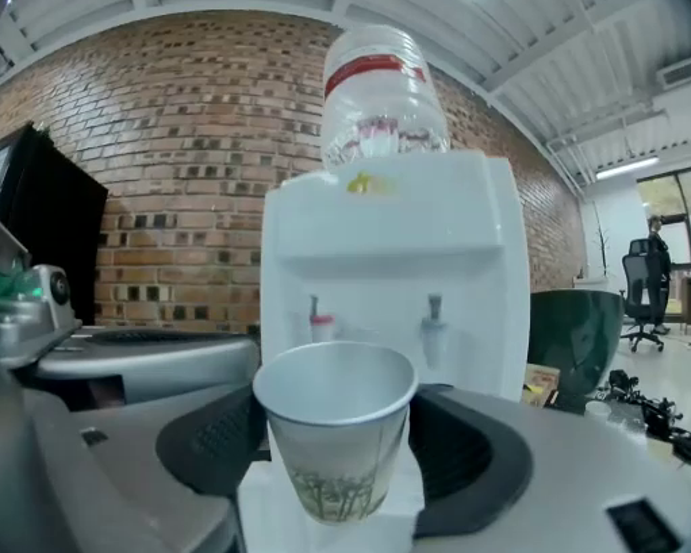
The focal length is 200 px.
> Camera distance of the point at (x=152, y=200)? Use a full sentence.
Relative to the camera, the point at (x=152, y=200) sits at a depth of 50 cm.
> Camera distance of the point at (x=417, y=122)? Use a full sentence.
Relative to the camera, the point at (x=417, y=122) sits at a depth of 25 cm.
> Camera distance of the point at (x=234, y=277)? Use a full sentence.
Relative to the camera, the point at (x=234, y=277) sits at a depth of 59 cm.
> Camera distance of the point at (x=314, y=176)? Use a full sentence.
Relative to the camera, the point at (x=314, y=176) sits at a depth of 23 cm.
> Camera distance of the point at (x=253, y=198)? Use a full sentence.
Relative to the camera, the point at (x=253, y=198) sits at a depth of 63 cm.
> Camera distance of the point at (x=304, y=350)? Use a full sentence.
Relative to the camera, the point at (x=304, y=350) sits at a depth of 10 cm.
